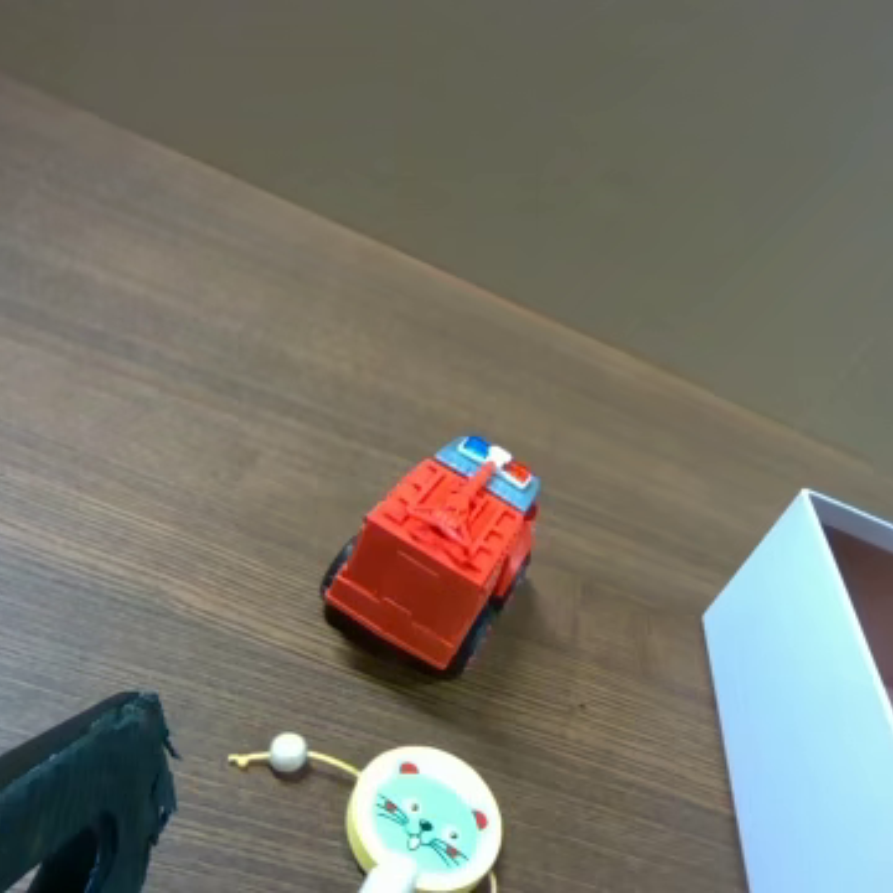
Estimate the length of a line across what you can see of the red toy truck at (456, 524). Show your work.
Actual size ≈ 8.5 cm
Edge pixels: (382, 641), (504, 450)
Size in the image = √((504 - 382)² + (641 - 450)²) = 227 px
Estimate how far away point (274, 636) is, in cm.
29.3
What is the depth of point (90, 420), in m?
0.34
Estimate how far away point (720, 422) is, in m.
0.61
